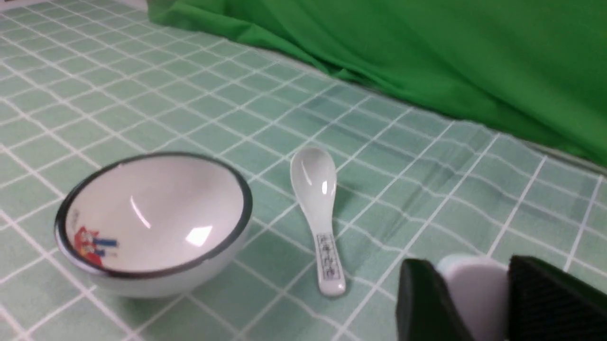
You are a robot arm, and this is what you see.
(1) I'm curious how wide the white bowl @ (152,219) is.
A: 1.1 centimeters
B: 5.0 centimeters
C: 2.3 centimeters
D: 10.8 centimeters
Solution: D
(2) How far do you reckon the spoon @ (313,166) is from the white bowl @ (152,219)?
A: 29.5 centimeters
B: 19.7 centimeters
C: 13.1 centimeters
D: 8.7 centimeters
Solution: C
